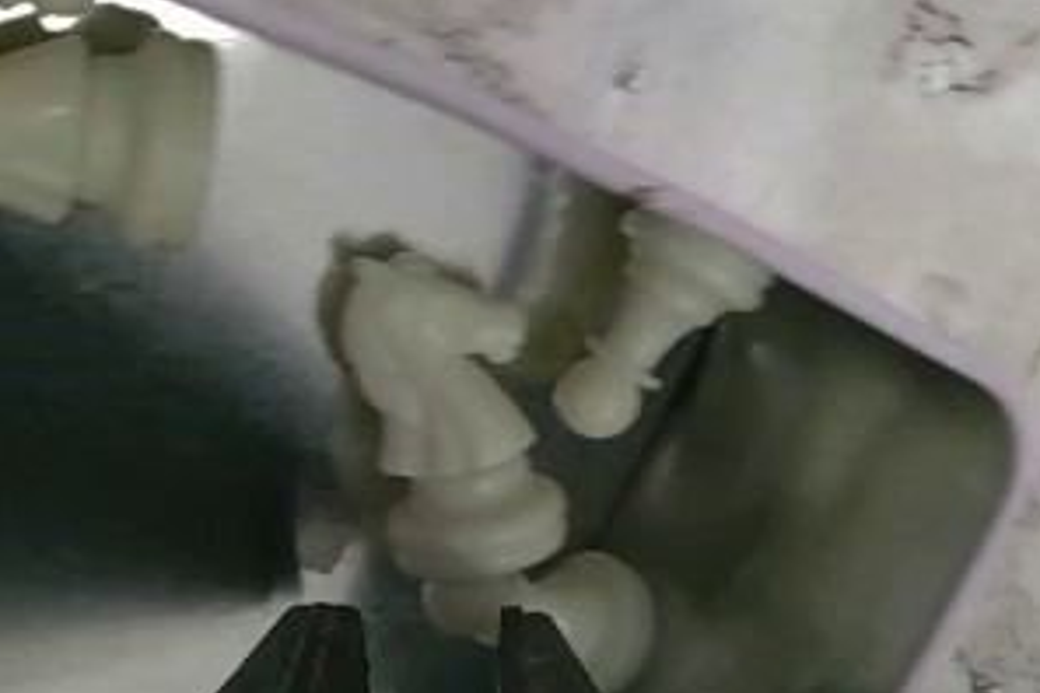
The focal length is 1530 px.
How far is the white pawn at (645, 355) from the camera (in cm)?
15.0
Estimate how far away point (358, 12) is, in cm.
13.8
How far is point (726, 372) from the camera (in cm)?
16.4
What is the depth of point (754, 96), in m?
0.160
